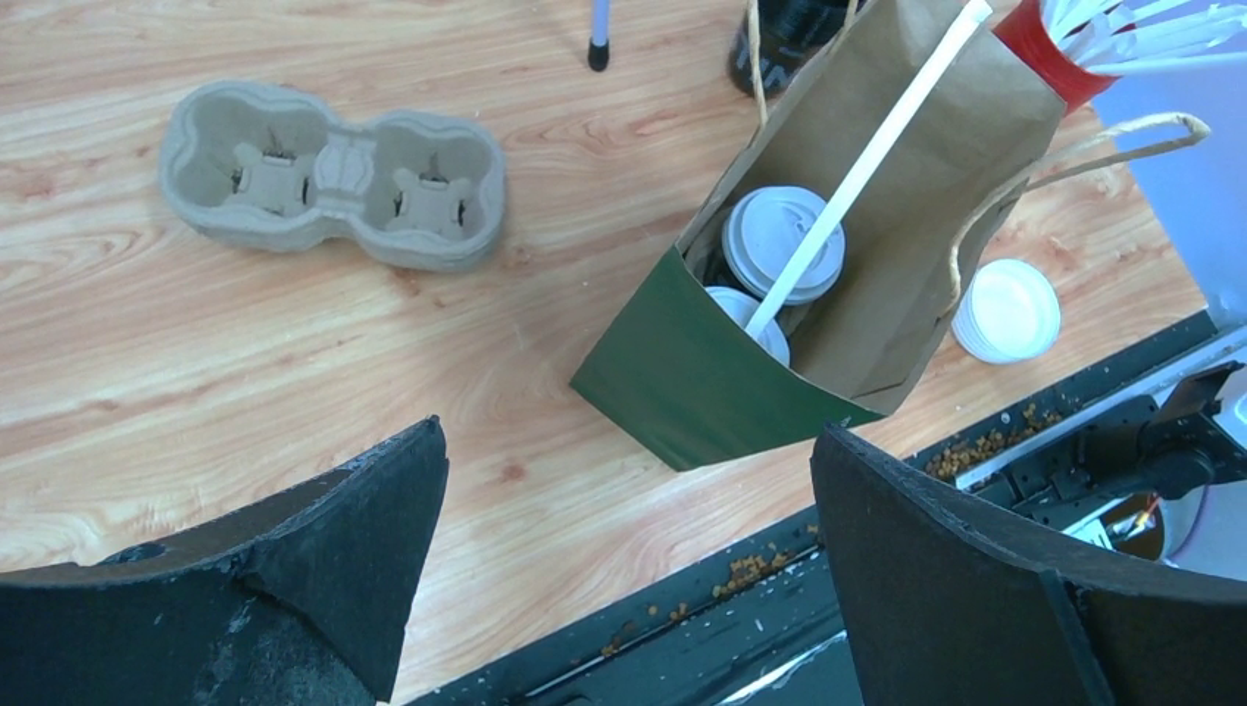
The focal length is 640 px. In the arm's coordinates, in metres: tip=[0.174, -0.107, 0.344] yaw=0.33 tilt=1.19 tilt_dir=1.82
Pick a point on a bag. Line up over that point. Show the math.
Bag: pixel (685, 383)
Going straight down, the gripper lands at: (529, 510)
Error right in the image ~ 0.067 m
Error up in the image ~ 0.059 m
Image right, in the arm's axes = (cos(yaw), sin(yaw)) = (cos(0.33), sin(0.33)) = (0.946, 0.324)
Image up, in the arm's axes = (-sin(yaw), cos(yaw)) = (-0.324, 0.946)
Move = error right * image right + error up * image up = 0.067 * (0.946, 0.324) + 0.059 * (-0.324, 0.946) = (0.044, 0.078) m
New position = tip + move = (0.174, -0.107) + (0.044, 0.078) = (0.218, -0.029) m
Length of the move = sqrt(0.044**2 + 0.078**2) = 0.090 m
Lined up to begin with (within 0.02 m)? 0.090 >= 0.02, so no
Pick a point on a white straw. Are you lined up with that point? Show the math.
White straw: pixel (950, 47)
Going straight down, the gripper lands at: (529, 510)
Error right in the image ~ 0.183 m
Error up in the image ~ 0.224 m
Image right, in the arm's axes = (cos(yaw), sin(yaw)) = (cos(0.33), sin(0.33)) = (0.946, 0.324)
Image up, in the arm's axes = (-sin(yaw), cos(yaw)) = (-0.324, 0.946)
Move = error right * image right + error up * image up = 0.183 * (0.946, 0.324) + 0.224 * (-0.324, 0.946) = (0.101, 0.271) m
New position = tip + move = (0.174, -0.107) + (0.101, 0.271) = (0.275, 0.164) m
Length of the move = sqrt(0.101**2 + 0.271**2) = 0.289 m
Lined up (within 0.02 m)? 0.289 >= 0.02, so no
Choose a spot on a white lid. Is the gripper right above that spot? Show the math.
White lid: pixel (777, 212)
Going straight down, the gripper lands at: (529, 510)
Error right in the image ~ 0.155 m
Error up in the image ~ 0.205 m
Image right, in the arm's axes = (cos(yaw), sin(yaw)) = (cos(0.33), sin(0.33)) = (0.946, 0.324)
Image up, in the arm's axes = (-sin(yaw), cos(yaw)) = (-0.324, 0.946)
Move = error right * image right + error up * image up = 0.155 * (0.946, 0.324) + 0.205 * (-0.324, 0.946) = (0.080, 0.244) m
New position = tip + move = (0.174, -0.107) + (0.080, 0.244) = (0.254, 0.137) m
Length of the move = sqrt(0.080**2 + 0.244**2) = 0.257 m
Lined up (within 0.02 m)? 0.257 >= 0.02, so no
